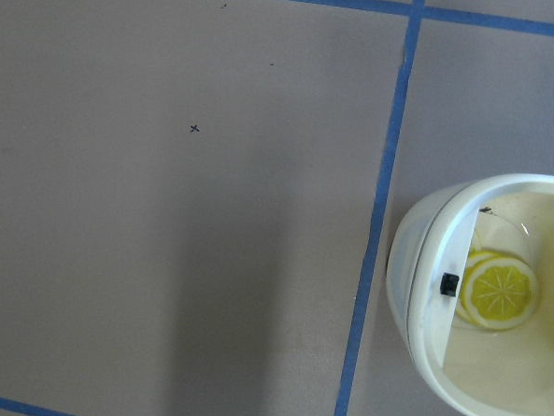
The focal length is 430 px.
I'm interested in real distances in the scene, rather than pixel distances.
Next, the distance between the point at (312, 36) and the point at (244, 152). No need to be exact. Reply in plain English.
That's roughly 11 cm.
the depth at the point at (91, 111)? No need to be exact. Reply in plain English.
About 38 cm.
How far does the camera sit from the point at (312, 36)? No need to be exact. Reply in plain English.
36 cm or so.
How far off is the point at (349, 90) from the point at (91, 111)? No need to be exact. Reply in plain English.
About 22 cm, straight-line.
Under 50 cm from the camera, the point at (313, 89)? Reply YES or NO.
YES
